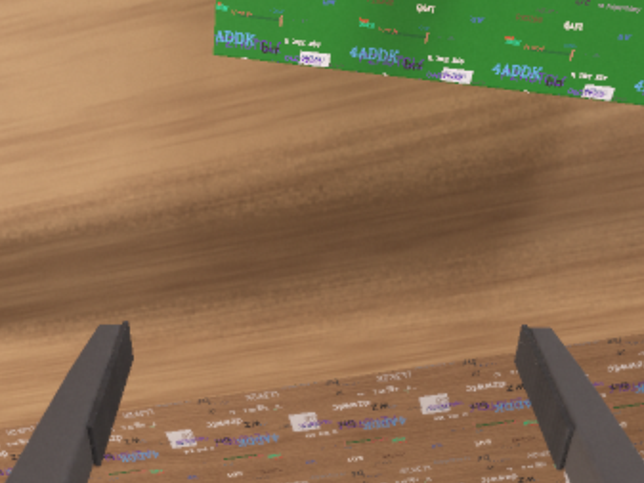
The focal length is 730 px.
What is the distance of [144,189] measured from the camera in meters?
0.396

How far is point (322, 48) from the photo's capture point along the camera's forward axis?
0.266 metres

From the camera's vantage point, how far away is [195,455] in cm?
153.2

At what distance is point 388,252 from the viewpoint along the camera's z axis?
414 mm

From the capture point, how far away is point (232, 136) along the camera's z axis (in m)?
0.379

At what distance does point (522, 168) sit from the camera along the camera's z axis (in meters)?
0.386

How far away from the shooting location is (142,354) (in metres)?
0.456

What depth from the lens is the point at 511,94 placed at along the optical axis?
36.5 cm
